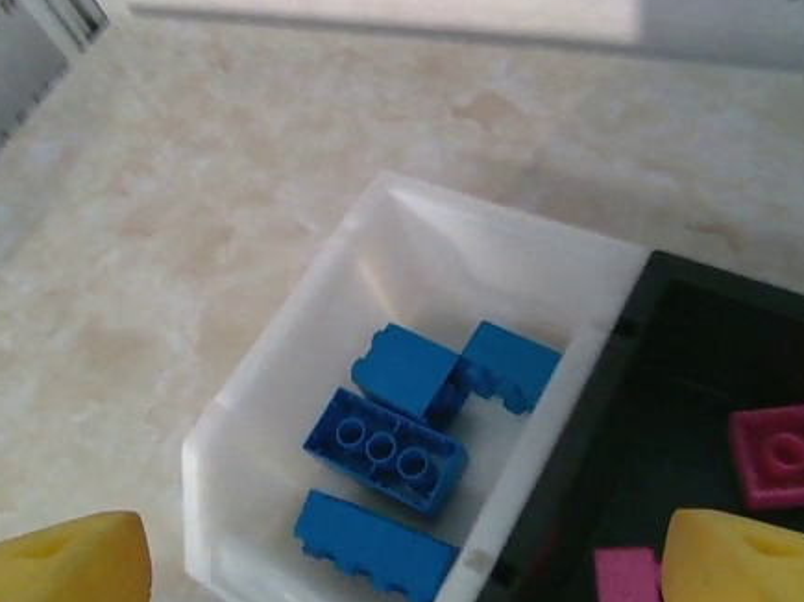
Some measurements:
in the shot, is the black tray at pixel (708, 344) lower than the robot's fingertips no
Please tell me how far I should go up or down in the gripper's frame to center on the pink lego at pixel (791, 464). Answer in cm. 10.3 cm down
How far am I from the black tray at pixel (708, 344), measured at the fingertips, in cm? 21.0 cm
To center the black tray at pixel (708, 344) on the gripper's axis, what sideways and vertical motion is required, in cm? 11.4 cm right; 6.9 cm down
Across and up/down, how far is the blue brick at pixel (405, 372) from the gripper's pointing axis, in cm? 0.1 cm right; 10.0 cm down
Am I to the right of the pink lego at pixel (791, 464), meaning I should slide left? no
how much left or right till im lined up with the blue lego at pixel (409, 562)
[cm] 0.2 cm right
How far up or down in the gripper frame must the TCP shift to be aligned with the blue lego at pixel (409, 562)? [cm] 14.0 cm down
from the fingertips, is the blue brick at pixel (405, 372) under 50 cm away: yes
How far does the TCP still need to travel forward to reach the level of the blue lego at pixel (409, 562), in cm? 12.6 cm
